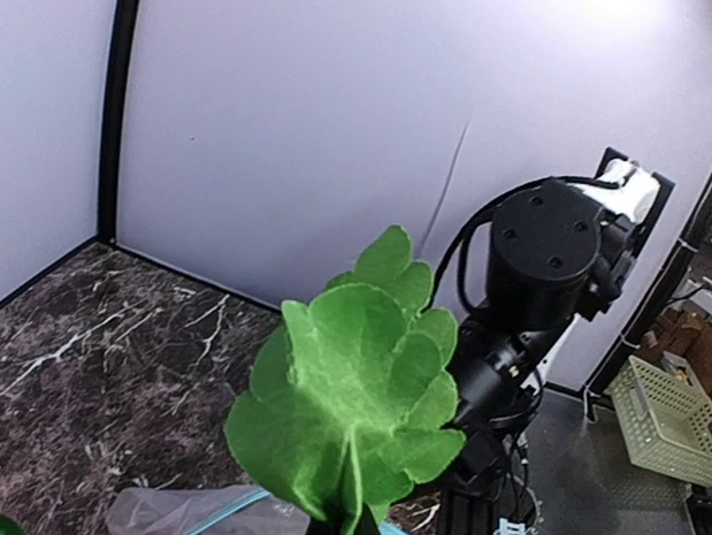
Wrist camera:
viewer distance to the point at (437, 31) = 59.9 cm
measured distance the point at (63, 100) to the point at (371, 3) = 51.0 cm
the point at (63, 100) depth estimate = 61.2 cm
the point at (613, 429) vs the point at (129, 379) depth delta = 19.1 cm
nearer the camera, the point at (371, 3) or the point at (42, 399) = the point at (42, 399)
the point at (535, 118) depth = 62.3 cm
